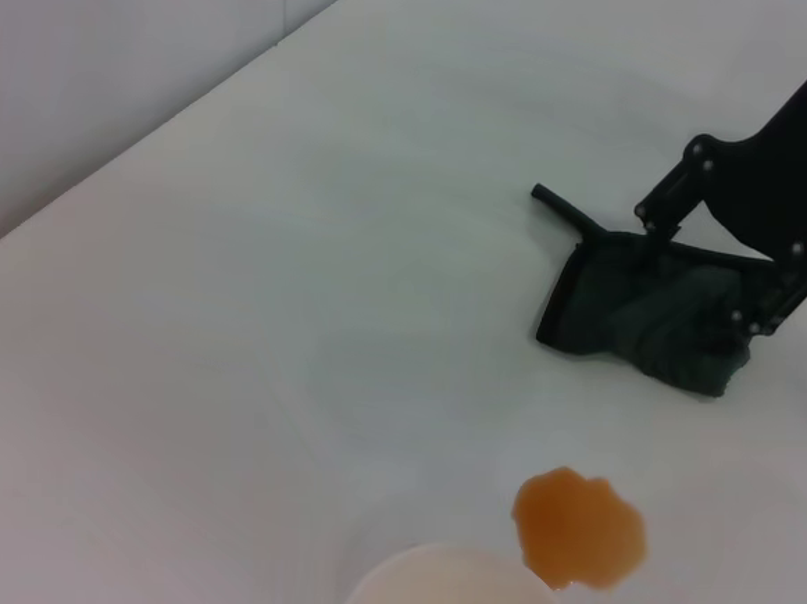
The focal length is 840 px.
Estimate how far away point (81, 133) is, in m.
0.465
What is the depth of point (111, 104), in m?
0.477
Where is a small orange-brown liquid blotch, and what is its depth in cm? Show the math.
Location: (584, 535)
Endpoints: (517, 528), (643, 528)
Span in pixels = 643 - 517 = 126 px
True span: about 5.5 cm
Distance = focal length * true span / span in pixels = 840 * 5.5 / 126 = 36.7 cm
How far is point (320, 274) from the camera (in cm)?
44.2
